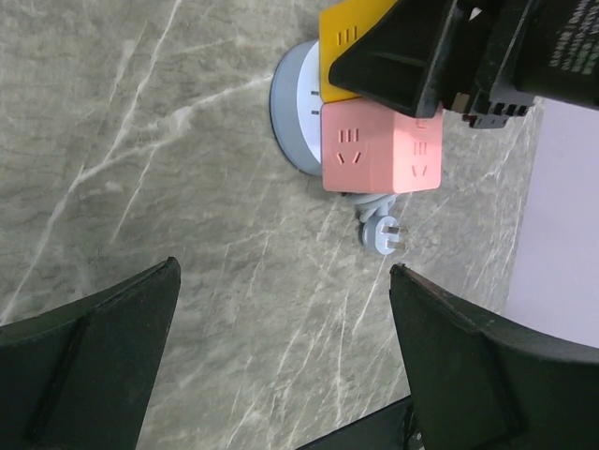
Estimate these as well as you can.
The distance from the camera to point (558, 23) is 15.2 cm.
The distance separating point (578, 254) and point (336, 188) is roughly 63.8 cm.
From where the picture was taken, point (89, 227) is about 19.1 cm away.
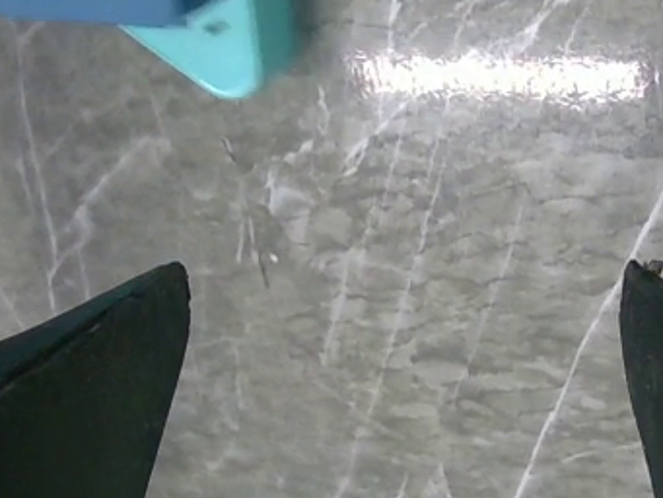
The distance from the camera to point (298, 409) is 40.5 cm.
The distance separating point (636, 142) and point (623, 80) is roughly 2.1 cm.
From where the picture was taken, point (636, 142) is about 23.4 cm away.
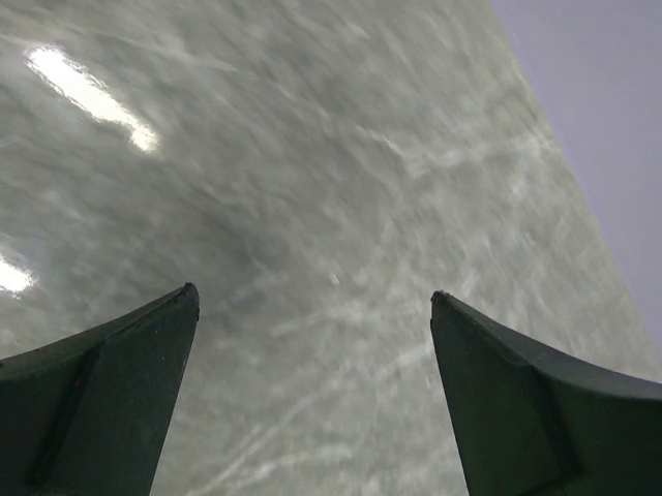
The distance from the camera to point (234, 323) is 30.7 cm.
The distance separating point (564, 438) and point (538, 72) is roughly 41.2 cm.
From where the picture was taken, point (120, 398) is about 9.6 cm away.
